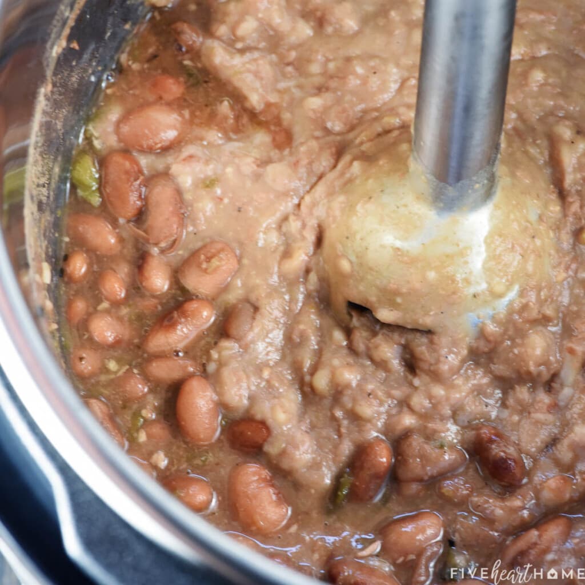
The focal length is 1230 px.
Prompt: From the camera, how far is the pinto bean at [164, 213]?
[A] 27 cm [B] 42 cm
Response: [A]

